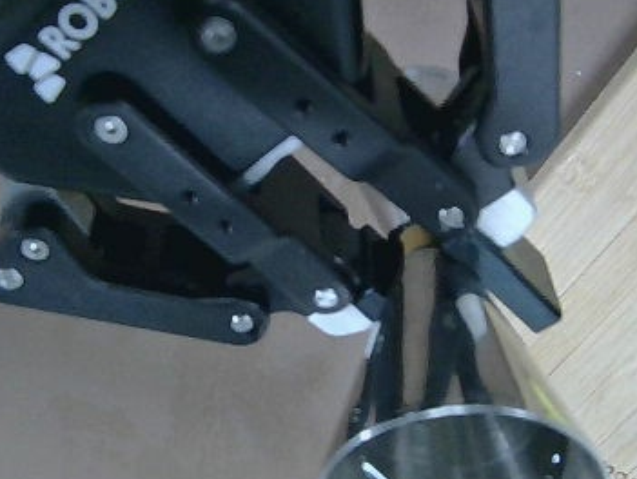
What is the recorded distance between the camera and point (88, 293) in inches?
6.73

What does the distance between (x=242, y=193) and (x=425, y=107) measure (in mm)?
41

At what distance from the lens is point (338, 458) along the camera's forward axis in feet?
0.423

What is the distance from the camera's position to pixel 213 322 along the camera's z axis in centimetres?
17.8

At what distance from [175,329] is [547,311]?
8.0 cm

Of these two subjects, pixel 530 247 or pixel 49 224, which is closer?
pixel 49 224

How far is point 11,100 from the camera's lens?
14.3 centimetres

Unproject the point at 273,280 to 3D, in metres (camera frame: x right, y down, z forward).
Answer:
(-0.009, 0.008, 0.169)

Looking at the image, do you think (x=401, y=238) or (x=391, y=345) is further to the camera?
(x=401, y=238)

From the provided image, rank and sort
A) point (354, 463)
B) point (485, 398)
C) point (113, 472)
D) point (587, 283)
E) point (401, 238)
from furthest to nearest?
point (113, 472) > point (587, 283) > point (401, 238) > point (354, 463) > point (485, 398)

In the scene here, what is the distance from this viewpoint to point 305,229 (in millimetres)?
168

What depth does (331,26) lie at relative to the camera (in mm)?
136

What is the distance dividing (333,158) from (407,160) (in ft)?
0.045

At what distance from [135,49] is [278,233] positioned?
4.3cm

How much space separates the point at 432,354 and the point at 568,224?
0.252 m

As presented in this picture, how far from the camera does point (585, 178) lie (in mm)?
359

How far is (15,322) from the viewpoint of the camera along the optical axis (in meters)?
0.482

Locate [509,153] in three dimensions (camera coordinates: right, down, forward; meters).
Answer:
(0.034, -0.015, 0.151)

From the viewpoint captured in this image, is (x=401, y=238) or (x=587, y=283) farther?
(x=587, y=283)

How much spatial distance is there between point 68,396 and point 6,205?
1.172ft

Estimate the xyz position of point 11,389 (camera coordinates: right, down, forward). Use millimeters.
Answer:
(-186, 91, 506)

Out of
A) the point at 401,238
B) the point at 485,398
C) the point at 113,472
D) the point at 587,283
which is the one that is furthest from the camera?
the point at 113,472

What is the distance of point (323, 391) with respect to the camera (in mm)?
459
